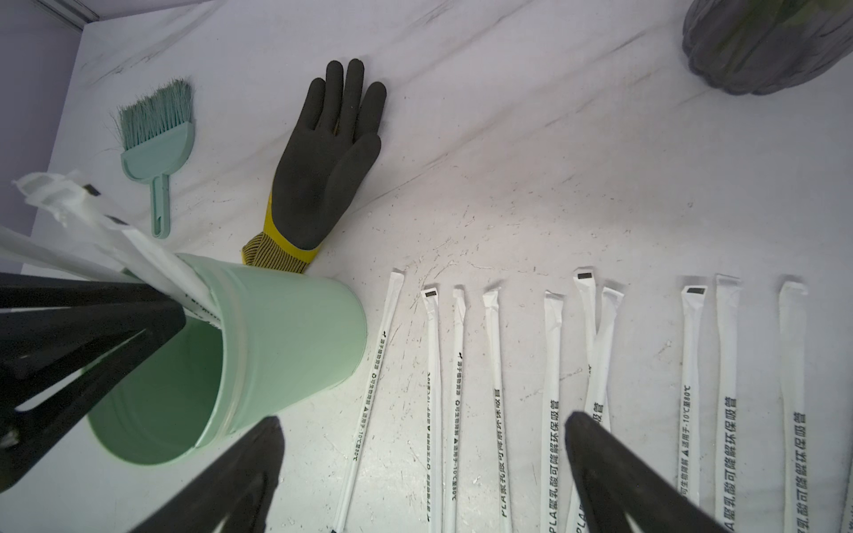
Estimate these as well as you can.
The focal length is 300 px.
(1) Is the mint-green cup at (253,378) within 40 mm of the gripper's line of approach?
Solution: no
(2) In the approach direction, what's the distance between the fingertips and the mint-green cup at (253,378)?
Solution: 5.4 cm more.
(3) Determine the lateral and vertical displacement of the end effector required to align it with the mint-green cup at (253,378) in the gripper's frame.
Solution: You'd move 9.1 cm left and 3.6 cm down.
